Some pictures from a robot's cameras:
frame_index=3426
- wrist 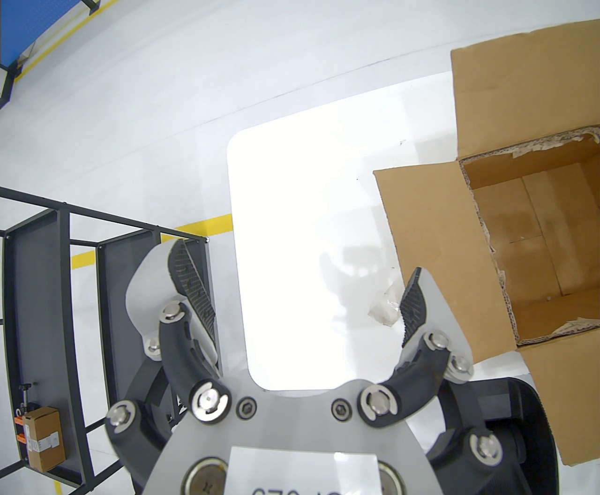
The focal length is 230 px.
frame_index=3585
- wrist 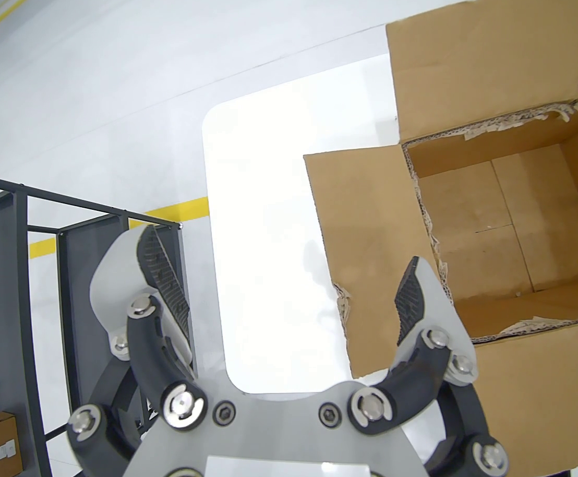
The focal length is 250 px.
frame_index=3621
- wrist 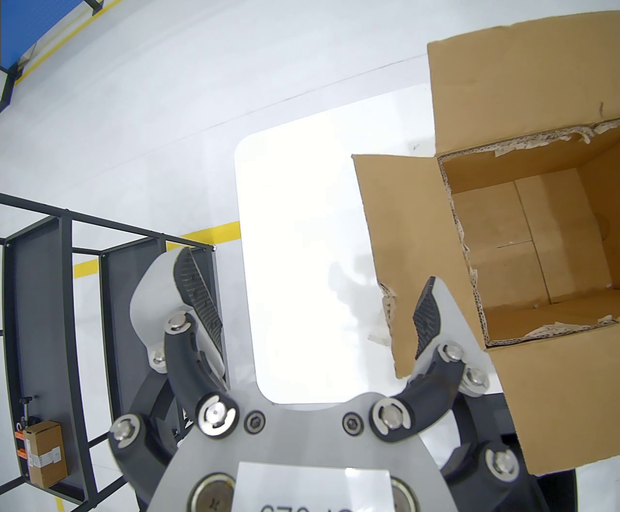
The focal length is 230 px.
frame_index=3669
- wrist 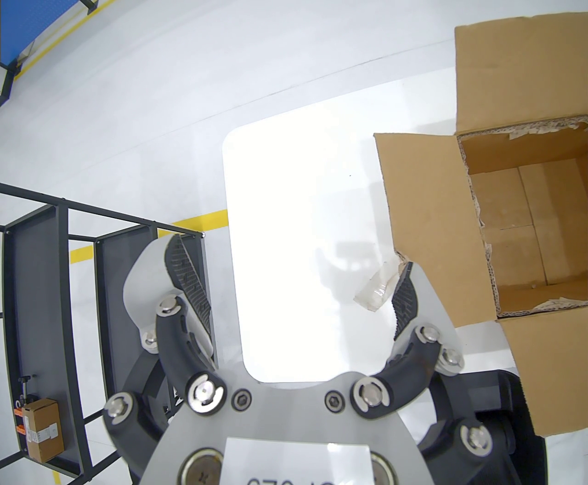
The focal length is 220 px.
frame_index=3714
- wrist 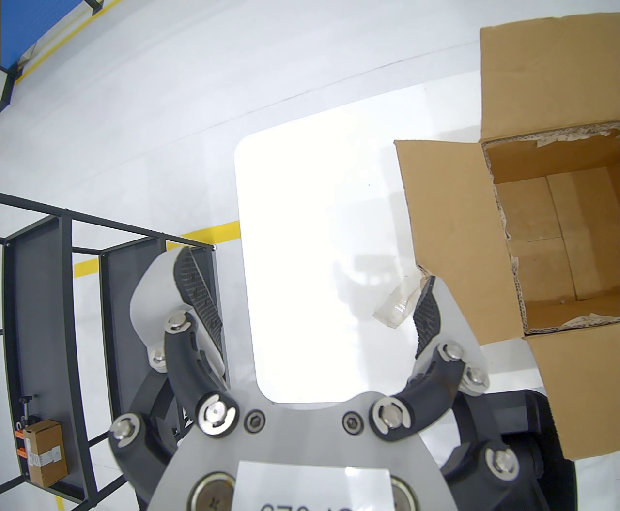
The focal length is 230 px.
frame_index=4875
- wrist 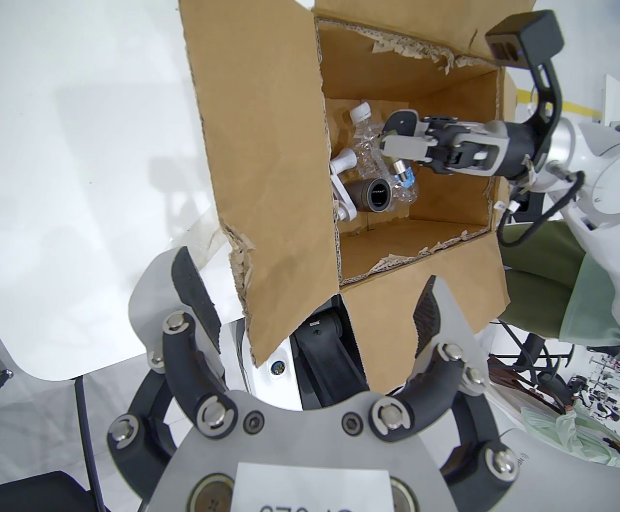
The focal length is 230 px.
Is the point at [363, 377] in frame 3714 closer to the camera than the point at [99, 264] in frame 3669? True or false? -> true
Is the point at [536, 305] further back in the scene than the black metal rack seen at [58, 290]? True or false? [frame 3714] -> false
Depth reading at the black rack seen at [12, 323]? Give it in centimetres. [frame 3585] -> 53.7 cm
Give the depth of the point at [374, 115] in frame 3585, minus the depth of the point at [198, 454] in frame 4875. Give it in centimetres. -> 40.9 cm
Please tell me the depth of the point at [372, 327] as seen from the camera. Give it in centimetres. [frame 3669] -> 41.6 cm
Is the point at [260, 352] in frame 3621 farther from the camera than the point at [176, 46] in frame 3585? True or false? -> false
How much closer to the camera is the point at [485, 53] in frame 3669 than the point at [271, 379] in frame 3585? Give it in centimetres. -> 23.4 cm
